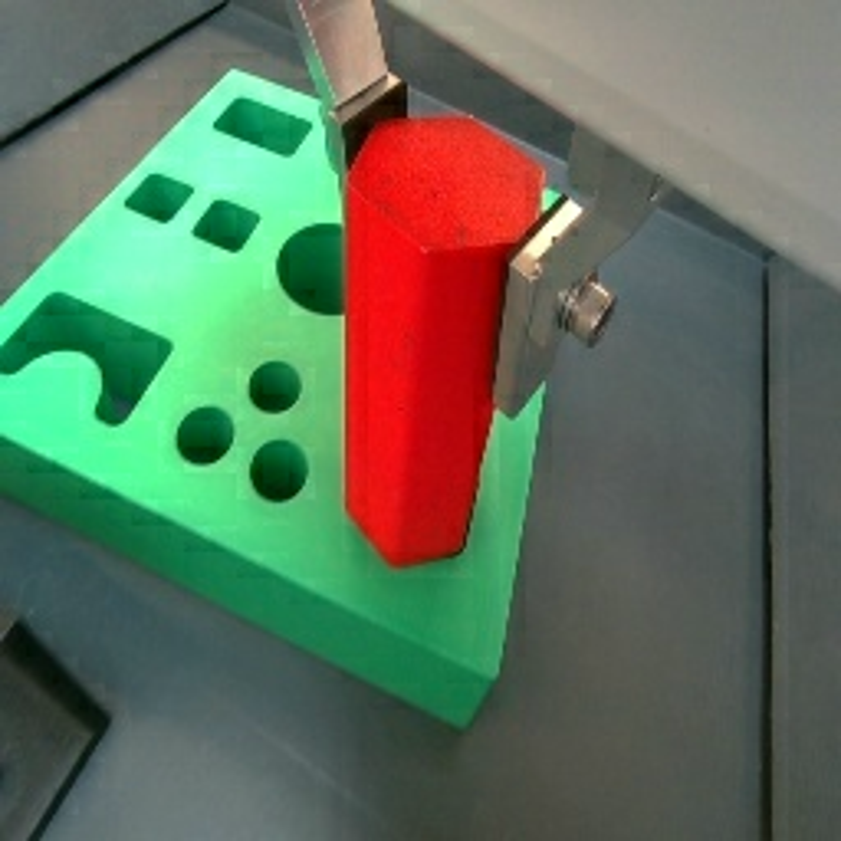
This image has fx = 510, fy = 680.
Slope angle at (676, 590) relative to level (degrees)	0°
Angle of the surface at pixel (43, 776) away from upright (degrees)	72°
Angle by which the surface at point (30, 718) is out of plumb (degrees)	6°
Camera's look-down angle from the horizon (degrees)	50°
